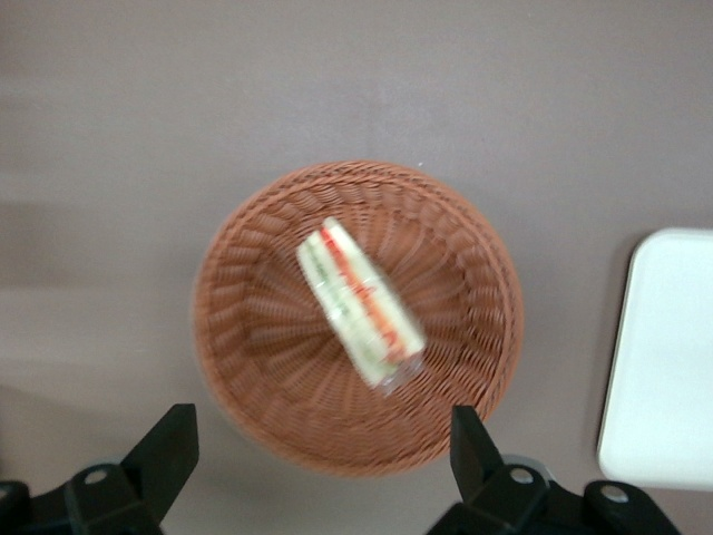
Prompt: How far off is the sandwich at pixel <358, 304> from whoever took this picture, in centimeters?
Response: That's 33.1 centimeters.

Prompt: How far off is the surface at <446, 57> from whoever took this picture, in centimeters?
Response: That's 38.8 centimeters.

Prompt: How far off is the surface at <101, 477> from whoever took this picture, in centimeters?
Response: That's 10.4 centimeters.

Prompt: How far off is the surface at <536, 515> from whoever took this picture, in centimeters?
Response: That's 9.3 centimeters.

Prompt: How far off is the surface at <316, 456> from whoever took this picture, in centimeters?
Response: That's 41.4 centimeters.

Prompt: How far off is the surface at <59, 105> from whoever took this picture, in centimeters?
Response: That's 40.4 centimeters.

